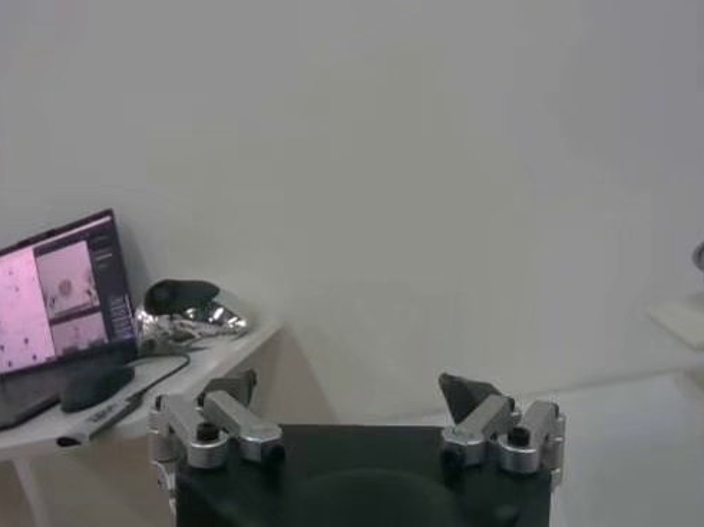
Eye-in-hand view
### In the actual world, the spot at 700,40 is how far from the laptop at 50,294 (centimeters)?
108.5 centimeters

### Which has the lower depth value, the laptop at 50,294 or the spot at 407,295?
The spot at 407,295

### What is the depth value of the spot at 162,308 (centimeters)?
74.2 centimeters

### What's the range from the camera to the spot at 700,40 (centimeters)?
59.1 centimeters

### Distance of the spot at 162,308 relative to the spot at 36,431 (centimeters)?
26.0 centimeters

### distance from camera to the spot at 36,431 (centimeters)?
51.8 centimeters

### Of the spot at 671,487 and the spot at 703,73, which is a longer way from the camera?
The spot at 703,73

